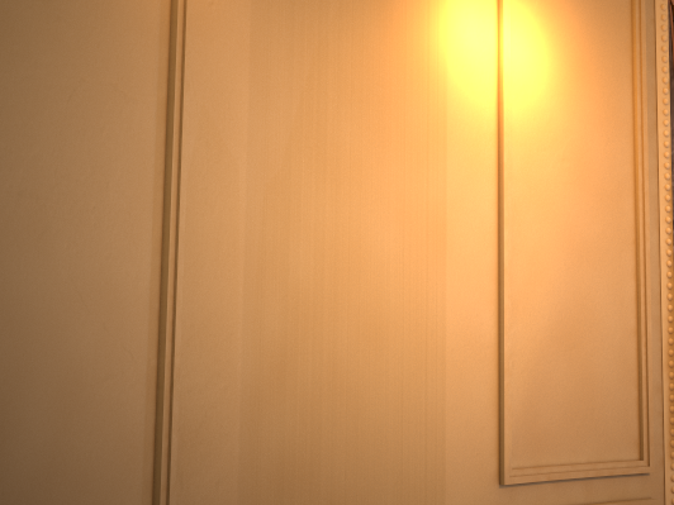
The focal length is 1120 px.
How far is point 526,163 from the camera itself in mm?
3492

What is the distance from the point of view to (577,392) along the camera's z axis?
355 centimetres

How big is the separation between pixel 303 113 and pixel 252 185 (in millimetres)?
288

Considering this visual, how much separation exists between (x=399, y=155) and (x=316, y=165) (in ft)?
1.21

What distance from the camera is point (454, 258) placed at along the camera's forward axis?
10.6ft

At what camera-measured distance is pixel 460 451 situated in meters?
3.19

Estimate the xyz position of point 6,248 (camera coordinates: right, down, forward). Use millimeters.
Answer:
(-511, -6, 1837)

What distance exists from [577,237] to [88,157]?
1.98m

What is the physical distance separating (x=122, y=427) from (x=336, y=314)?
811 mm

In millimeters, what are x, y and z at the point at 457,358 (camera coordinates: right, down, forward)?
(346, 305, 3207)

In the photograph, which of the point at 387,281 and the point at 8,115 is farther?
the point at 387,281

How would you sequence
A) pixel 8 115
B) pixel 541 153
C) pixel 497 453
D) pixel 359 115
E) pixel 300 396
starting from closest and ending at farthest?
pixel 8 115 → pixel 300 396 → pixel 359 115 → pixel 497 453 → pixel 541 153

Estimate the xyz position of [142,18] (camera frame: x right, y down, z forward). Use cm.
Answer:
(-37, -45, 224)

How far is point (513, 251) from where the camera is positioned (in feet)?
11.2

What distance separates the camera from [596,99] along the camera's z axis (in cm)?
372

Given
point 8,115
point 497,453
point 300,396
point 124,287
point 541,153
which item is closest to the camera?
point 8,115

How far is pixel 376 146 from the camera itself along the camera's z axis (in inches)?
118

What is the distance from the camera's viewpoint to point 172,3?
91.7 inches

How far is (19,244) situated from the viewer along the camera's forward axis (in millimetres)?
1870

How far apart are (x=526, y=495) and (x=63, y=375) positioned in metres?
1.81

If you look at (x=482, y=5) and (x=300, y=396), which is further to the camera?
(x=482, y=5)

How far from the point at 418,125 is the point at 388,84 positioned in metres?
0.16
